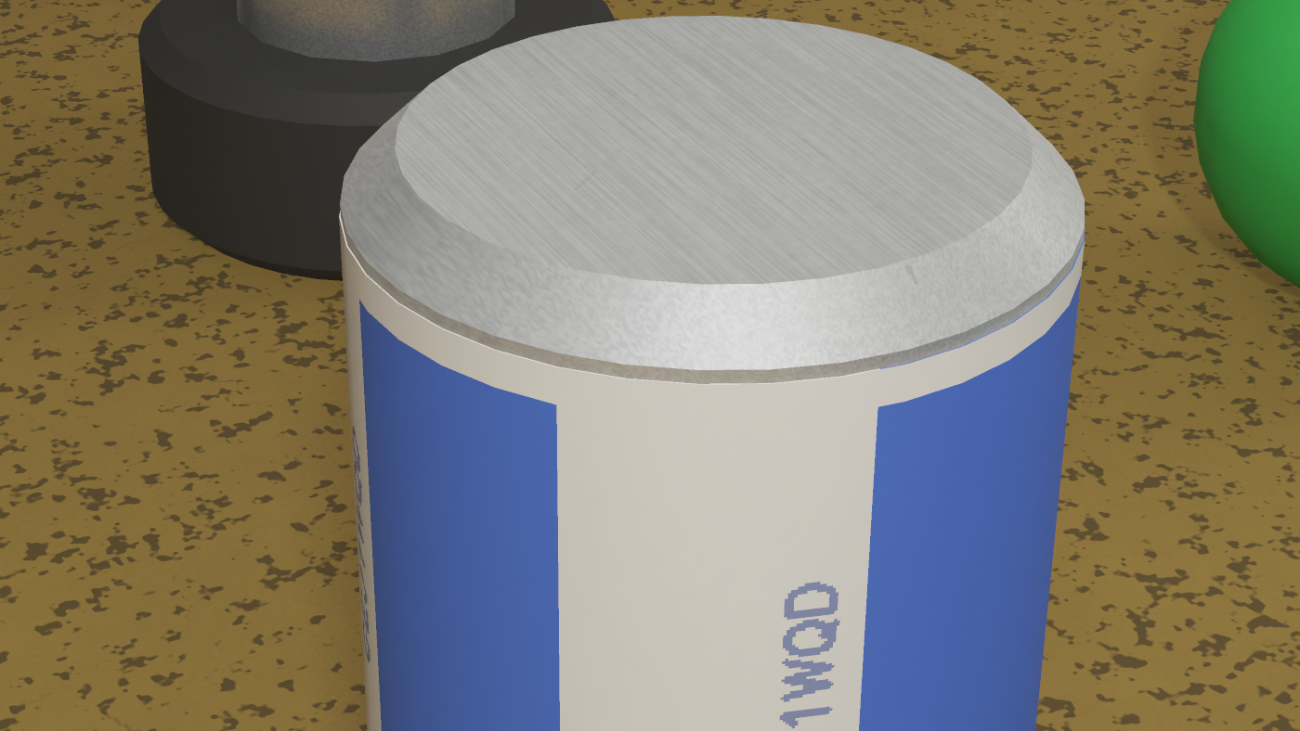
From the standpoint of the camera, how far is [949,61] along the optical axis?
0.541 m

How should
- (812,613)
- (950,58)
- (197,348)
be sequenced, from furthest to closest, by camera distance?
(950,58), (197,348), (812,613)

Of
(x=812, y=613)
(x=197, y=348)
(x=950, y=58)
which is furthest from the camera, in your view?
(x=950, y=58)

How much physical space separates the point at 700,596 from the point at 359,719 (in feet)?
0.592

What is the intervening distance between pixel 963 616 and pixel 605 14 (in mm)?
303

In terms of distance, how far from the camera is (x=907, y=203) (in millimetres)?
180

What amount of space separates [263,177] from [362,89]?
0.90 inches

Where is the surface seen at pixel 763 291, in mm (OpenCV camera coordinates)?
(7, -5, 169)

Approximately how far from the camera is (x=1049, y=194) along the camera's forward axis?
0.185 m

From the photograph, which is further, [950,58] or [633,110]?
[950,58]

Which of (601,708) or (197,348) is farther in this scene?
(197,348)

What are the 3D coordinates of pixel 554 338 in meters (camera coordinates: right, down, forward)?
(-0.006, -0.002, 0.170)

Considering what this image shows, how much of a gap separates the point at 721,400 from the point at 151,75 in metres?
0.306

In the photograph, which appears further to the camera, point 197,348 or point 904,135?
point 197,348

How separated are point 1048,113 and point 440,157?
34.8 centimetres

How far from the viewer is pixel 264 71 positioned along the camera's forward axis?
0.446 metres

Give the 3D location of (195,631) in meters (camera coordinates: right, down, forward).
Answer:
(-0.062, 0.037, 0.366)

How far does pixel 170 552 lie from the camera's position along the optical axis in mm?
383

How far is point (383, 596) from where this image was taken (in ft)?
0.635

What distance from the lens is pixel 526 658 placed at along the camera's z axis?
0.183m

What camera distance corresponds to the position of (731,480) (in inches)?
6.77

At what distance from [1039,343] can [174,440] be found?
0.251m

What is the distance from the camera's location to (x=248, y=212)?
450 mm
